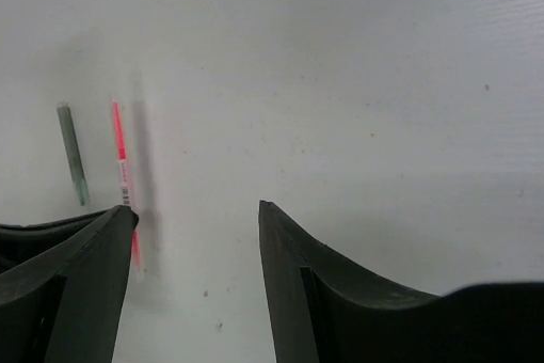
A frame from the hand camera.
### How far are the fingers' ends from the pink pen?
24.6 cm.

